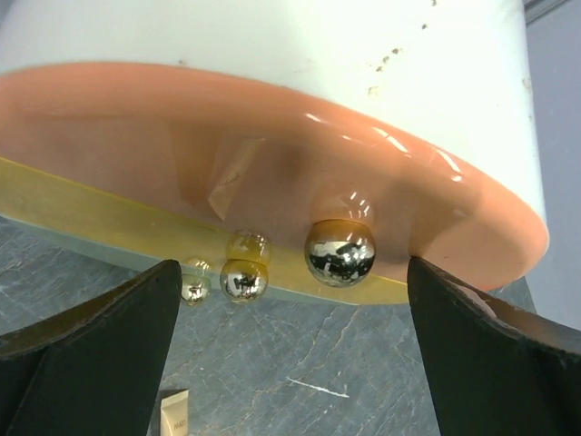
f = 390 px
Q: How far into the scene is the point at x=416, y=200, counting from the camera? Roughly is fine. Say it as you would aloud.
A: eleven centimetres
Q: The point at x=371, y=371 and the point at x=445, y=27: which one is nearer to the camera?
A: the point at x=445, y=27
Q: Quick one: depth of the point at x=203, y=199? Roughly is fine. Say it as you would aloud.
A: twelve centimetres
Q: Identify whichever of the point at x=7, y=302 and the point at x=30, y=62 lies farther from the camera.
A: the point at x=7, y=302
